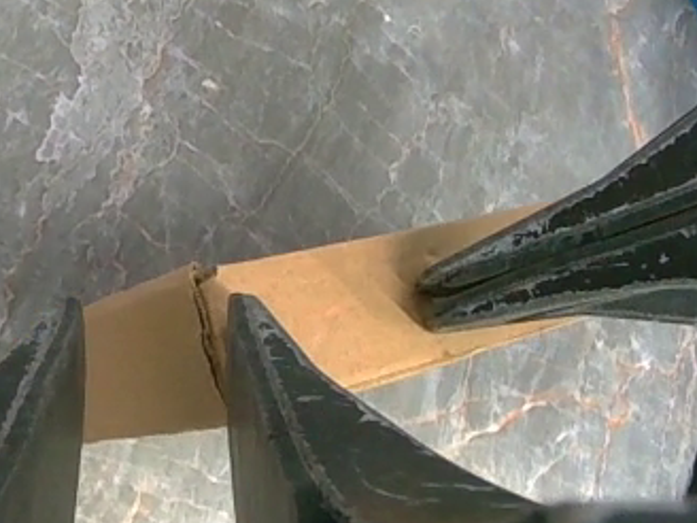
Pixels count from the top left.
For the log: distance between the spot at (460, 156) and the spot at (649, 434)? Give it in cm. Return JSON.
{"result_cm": 12.0}

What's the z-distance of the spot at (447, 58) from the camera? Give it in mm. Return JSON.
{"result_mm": 328}

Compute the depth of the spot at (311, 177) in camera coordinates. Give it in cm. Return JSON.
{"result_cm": 27.7}

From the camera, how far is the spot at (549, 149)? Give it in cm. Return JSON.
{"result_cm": 35.2}

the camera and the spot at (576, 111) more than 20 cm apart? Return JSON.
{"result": true}

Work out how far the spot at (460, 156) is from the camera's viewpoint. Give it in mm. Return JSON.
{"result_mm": 321}

